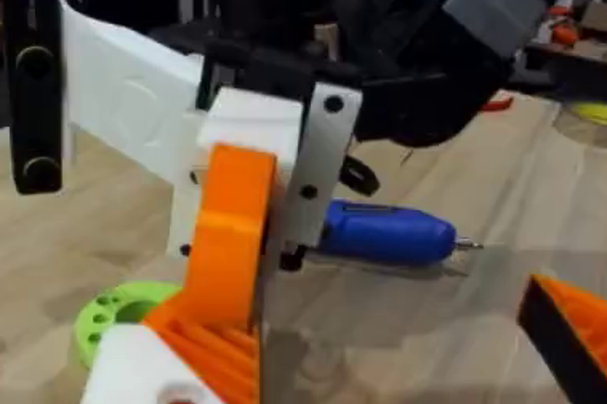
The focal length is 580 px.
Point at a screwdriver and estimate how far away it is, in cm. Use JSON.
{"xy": [385, 234], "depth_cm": 47.6}
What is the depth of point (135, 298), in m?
0.410
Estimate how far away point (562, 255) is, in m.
0.524
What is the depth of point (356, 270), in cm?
49.0
